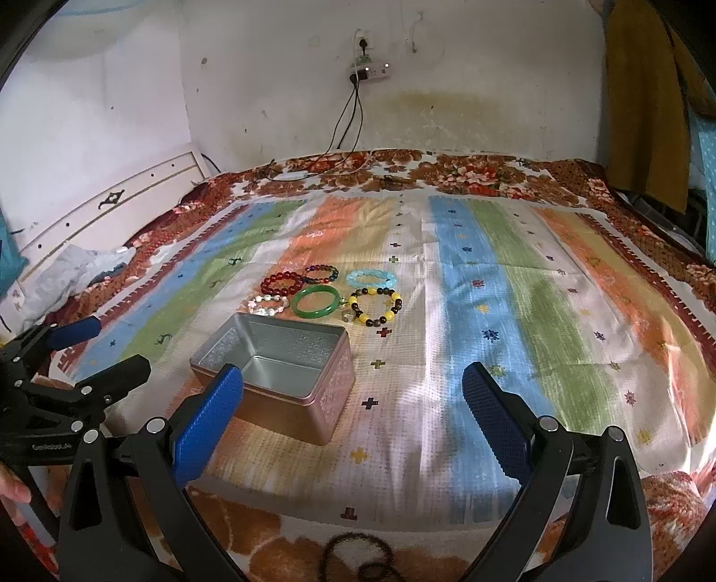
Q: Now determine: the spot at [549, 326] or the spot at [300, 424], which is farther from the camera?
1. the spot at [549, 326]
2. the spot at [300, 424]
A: 1
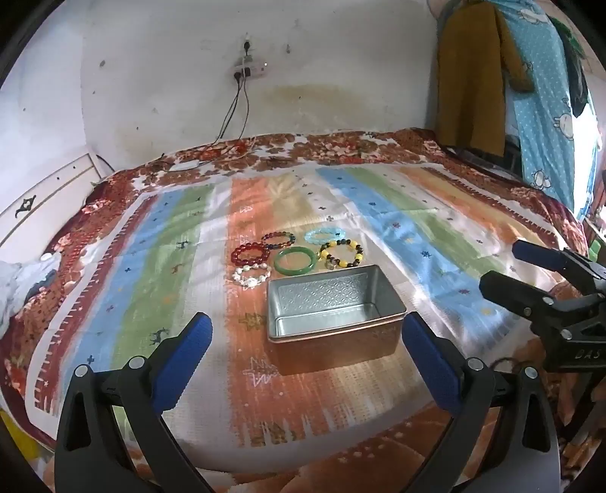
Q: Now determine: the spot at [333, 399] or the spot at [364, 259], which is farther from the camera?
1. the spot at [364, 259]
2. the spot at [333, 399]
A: 1
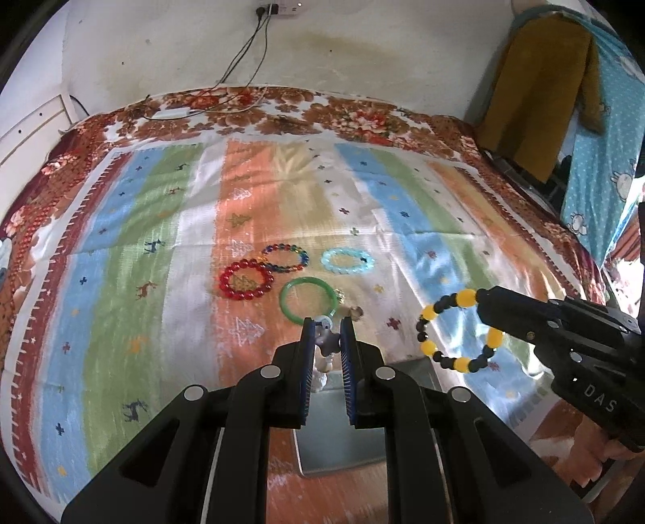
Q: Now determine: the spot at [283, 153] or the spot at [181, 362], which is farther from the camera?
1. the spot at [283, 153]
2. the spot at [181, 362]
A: 1
